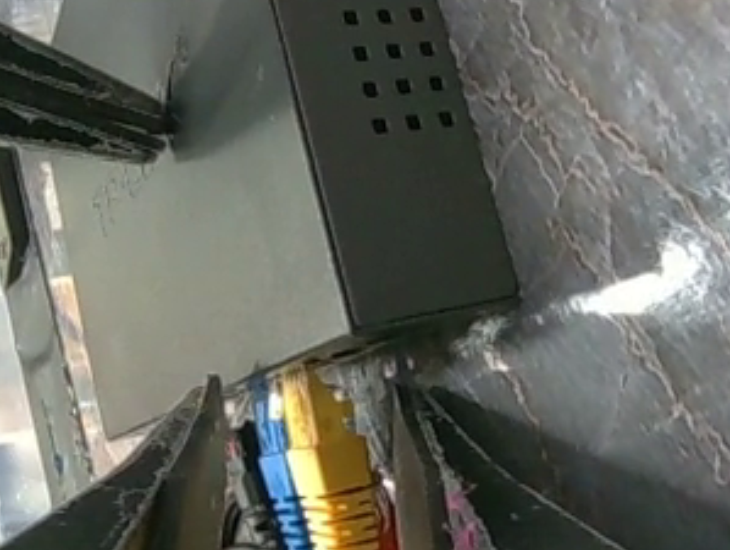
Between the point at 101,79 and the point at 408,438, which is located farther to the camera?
the point at 101,79

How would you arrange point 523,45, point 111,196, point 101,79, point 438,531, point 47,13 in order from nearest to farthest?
point 438,531 < point 523,45 < point 101,79 < point 111,196 < point 47,13

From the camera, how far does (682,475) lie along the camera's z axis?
0.345 feet

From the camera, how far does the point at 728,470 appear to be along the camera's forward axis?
99 millimetres

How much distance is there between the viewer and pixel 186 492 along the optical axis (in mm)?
102

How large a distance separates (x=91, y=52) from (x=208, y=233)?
0.228 ft

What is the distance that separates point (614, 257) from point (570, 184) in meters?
0.011

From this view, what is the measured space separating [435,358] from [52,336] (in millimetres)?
348

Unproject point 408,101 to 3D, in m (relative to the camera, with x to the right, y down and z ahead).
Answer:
(0.006, -0.022, 0.124)

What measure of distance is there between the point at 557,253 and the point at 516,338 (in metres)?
0.015

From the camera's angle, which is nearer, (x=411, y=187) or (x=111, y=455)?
(x=411, y=187)

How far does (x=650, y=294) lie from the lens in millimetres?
105

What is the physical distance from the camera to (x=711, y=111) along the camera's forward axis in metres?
0.094

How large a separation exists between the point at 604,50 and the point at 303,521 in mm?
91

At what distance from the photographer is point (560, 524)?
91 mm

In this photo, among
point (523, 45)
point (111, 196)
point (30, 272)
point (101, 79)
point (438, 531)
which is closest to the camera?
point (438, 531)

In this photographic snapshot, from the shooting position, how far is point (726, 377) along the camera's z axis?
98 mm

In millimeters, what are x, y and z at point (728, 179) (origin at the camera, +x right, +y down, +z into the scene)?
(35, -9, 94)

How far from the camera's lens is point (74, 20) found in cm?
20.8

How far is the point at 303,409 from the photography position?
0.151 metres

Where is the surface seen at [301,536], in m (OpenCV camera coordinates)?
(-0.011, 0.044, 0.160)

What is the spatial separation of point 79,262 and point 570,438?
156mm

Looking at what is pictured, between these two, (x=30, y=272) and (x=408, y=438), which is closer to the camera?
(x=408, y=438)
